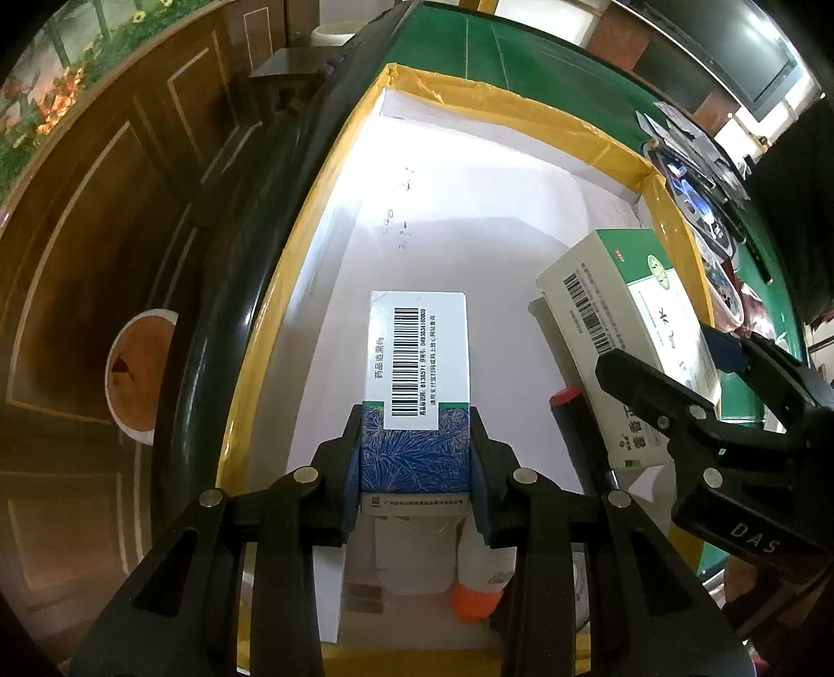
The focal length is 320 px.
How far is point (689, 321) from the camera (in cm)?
11.5
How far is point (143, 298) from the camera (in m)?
0.680
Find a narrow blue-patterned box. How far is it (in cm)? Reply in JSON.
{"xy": [415, 408], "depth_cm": 10.0}
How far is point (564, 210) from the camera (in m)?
0.187
